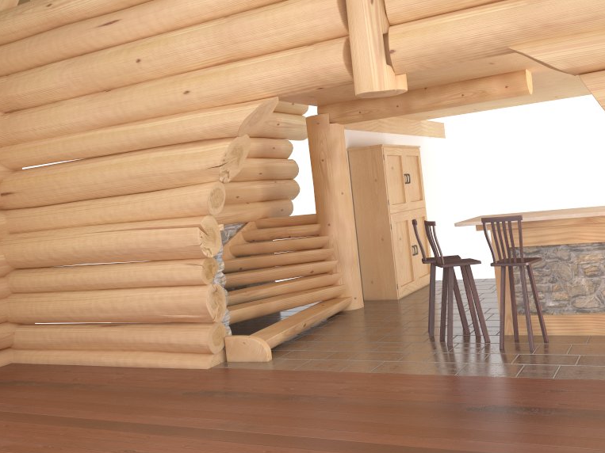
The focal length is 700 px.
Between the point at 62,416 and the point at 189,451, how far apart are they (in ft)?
5.90

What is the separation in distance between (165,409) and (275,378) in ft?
3.85

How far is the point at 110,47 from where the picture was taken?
804 cm

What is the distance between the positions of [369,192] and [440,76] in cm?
267

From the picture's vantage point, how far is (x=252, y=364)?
7.50 meters

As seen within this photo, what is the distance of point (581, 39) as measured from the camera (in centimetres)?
563

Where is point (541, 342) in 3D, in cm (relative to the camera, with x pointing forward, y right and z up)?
(723, 241, -117)

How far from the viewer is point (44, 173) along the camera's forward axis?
8543 millimetres

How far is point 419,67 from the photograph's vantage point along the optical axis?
634 cm

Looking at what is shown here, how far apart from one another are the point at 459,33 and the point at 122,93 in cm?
383

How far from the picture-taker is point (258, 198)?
10.9m

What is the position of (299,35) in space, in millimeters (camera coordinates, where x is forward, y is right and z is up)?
(6772, -31, 1860)

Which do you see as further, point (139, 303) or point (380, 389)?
point (139, 303)

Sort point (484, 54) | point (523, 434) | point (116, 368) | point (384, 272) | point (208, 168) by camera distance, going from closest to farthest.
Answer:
point (523, 434) → point (484, 54) → point (208, 168) → point (116, 368) → point (384, 272)

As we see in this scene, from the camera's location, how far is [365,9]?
6300 millimetres

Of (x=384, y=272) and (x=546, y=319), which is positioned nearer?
(x=546, y=319)

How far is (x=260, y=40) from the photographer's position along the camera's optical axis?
22.8 ft

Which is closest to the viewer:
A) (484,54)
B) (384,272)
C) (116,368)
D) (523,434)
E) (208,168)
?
(523,434)

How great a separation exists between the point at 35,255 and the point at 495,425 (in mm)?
5922

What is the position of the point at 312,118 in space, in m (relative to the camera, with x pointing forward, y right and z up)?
(10.35, 0.14, 1.60)

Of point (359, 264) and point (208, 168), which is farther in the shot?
point (359, 264)

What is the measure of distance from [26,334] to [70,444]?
3.86 metres

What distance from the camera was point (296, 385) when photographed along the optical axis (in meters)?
6.51
